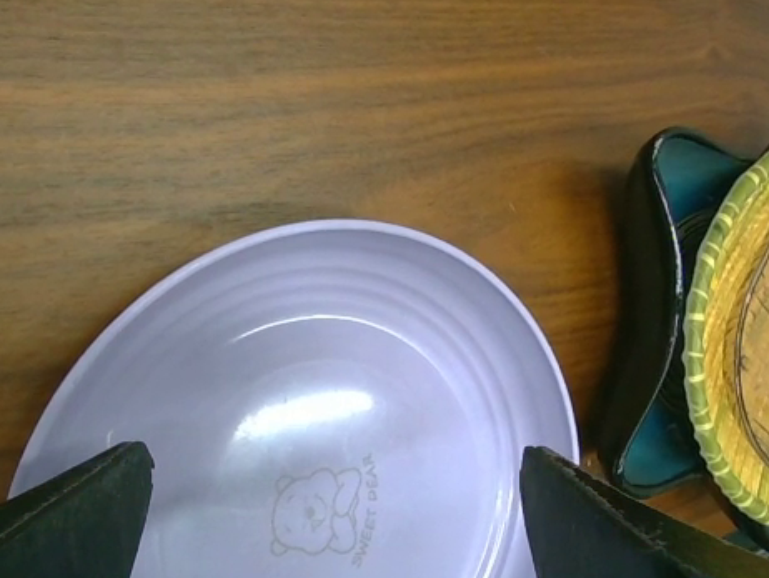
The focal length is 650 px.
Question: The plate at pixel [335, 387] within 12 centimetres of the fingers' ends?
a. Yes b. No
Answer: a

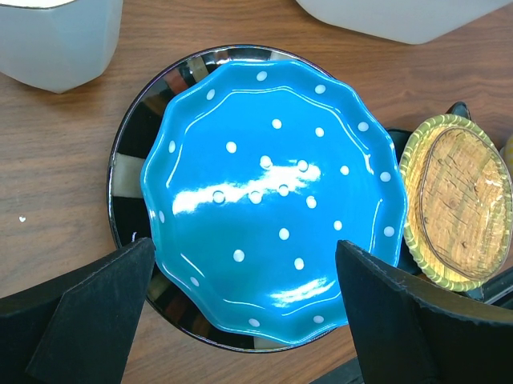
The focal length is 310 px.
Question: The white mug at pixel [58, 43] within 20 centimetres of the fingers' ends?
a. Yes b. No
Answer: a

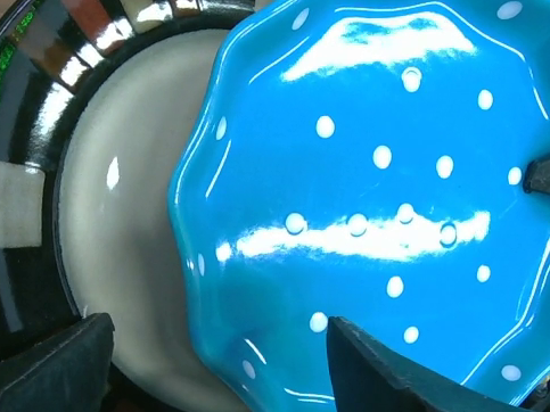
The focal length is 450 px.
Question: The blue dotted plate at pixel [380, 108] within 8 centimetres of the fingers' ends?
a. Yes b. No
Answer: b

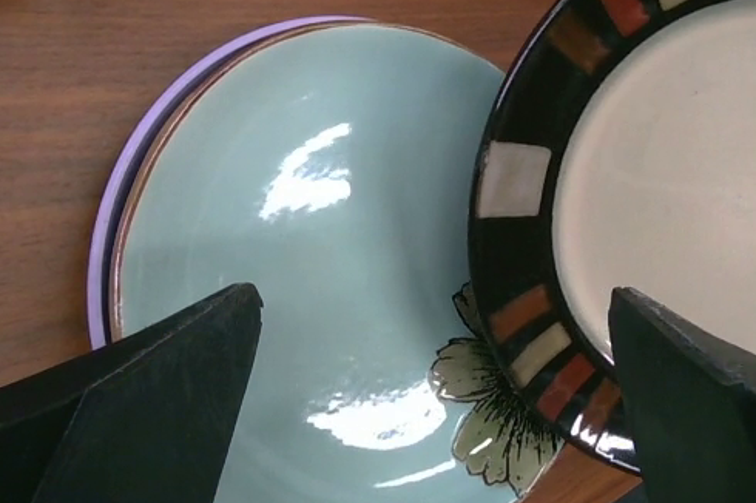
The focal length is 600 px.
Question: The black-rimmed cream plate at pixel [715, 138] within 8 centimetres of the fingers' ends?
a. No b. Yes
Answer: a

